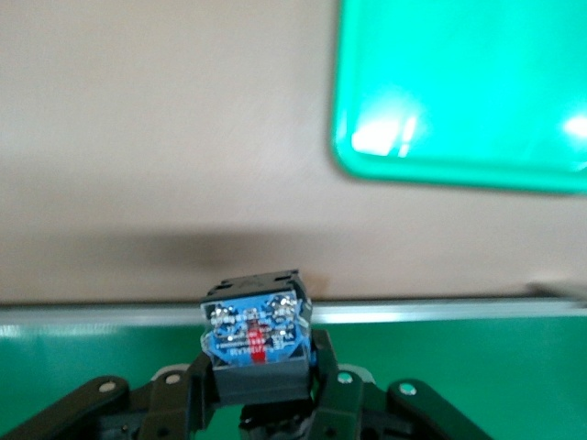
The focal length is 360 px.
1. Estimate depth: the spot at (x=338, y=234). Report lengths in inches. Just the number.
11.4
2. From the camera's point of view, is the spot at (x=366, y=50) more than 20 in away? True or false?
false
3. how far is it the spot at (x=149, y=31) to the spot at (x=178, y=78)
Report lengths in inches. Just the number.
1.6
